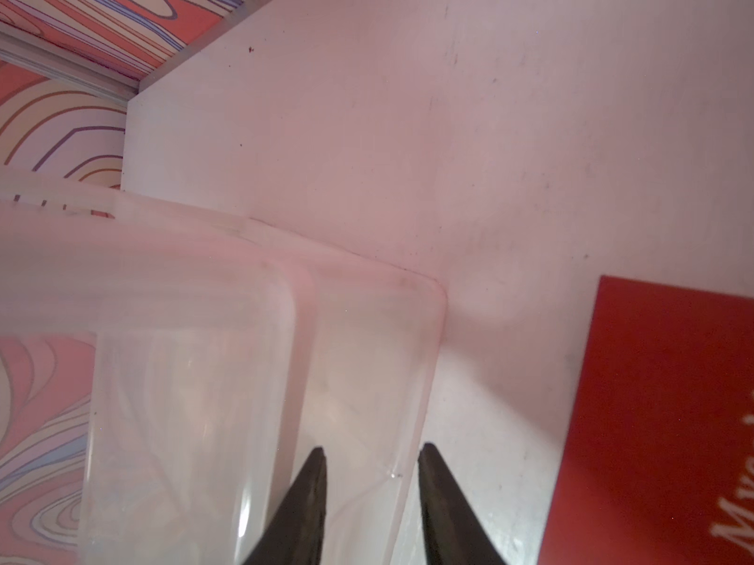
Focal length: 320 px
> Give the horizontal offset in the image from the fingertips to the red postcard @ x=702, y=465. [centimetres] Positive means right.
8.2
